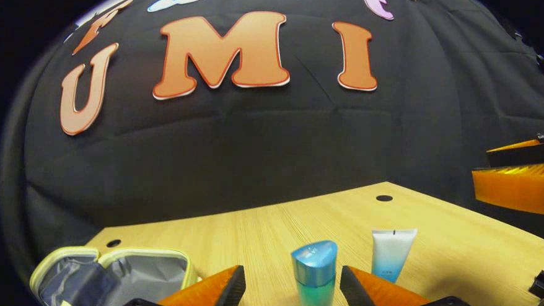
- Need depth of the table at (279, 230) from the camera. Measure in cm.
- approximately 44.4 cm
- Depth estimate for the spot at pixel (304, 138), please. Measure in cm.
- approximately 59.7 cm
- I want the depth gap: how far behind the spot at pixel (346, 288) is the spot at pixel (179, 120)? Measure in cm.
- approximately 40.2 cm
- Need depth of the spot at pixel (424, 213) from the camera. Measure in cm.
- approximately 40.3 cm
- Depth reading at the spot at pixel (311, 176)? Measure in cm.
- approximately 62.9 cm
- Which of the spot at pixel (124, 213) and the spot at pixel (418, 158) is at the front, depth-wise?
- the spot at pixel (124, 213)
